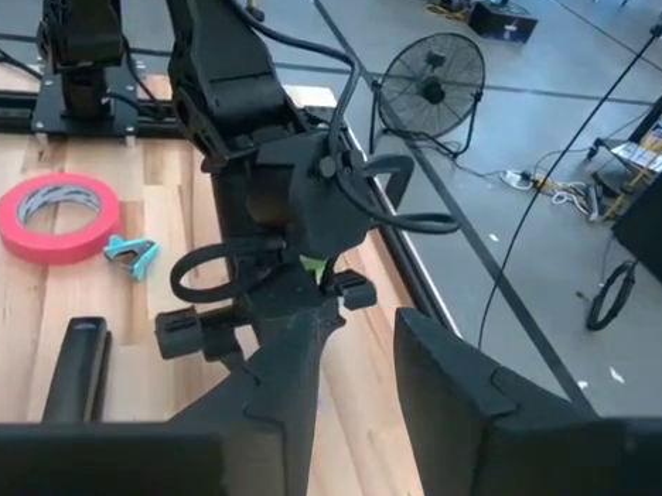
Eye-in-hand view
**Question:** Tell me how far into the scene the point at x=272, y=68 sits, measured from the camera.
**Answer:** 34 centimetres from the camera.

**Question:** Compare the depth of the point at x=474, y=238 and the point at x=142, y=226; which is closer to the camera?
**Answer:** The point at x=142, y=226, I think.

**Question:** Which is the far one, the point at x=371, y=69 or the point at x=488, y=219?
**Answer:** the point at x=371, y=69

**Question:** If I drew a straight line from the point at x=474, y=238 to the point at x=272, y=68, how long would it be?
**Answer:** Around 184 centimetres.

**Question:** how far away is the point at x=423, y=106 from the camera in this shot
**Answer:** 232 centimetres from the camera.

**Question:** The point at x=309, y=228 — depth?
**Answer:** 28 centimetres, roughly.

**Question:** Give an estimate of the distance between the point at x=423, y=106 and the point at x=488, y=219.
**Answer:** About 66 centimetres.

